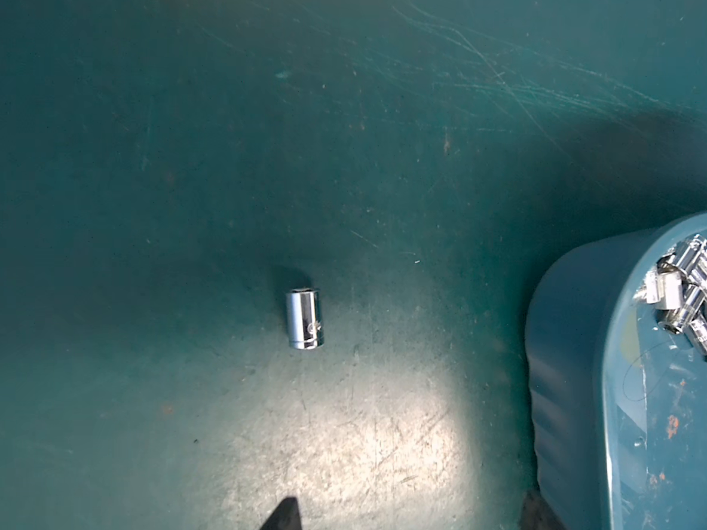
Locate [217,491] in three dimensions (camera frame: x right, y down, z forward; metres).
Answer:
(-0.050, 0.081, 0.165)

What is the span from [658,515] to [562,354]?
15.4cm

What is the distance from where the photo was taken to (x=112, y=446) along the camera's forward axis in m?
0.158

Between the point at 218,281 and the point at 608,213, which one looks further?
the point at 608,213

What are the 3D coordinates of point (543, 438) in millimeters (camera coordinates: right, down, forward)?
(88, 75, 176)

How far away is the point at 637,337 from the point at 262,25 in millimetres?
223

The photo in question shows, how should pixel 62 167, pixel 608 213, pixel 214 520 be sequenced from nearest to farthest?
pixel 62 167, pixel 214 520, pixel 608 213

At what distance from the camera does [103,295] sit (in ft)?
0.498

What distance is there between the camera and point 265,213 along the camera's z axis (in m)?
0.158

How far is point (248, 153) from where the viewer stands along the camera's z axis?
15.5 centimetres

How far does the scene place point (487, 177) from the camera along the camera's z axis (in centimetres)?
17.3

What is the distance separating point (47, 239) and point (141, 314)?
36 mm

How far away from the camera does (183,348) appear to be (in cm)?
15.8

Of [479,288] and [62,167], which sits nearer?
[62,167]

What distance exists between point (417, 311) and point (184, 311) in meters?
0.089

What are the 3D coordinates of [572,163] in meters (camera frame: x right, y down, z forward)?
(0.106, -0.046, 0.180)

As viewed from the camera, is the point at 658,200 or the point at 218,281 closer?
the point at 218,281

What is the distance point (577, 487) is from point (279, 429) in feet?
0.397

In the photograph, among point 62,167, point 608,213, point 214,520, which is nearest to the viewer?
point 62,167

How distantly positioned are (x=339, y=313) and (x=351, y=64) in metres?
0.093

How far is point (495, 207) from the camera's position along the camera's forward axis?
0.175 metres

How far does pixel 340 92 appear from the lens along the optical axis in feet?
0.519

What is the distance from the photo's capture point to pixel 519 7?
16.8cm
